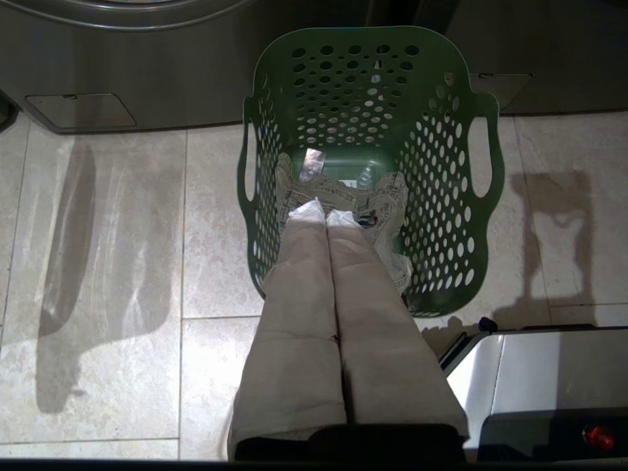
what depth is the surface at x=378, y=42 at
0.588 meters.
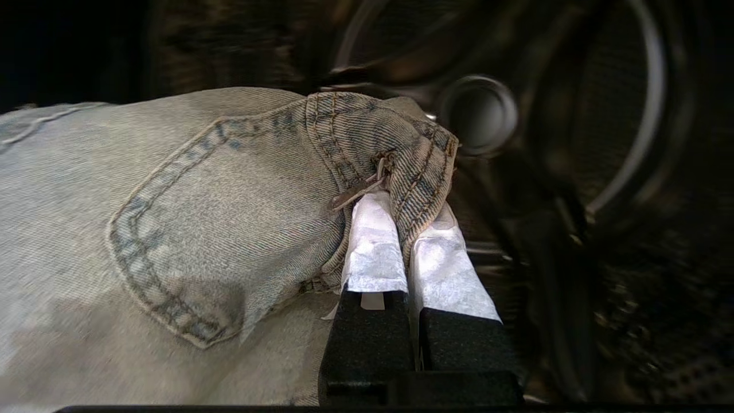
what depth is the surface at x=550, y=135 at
0.433 meters.
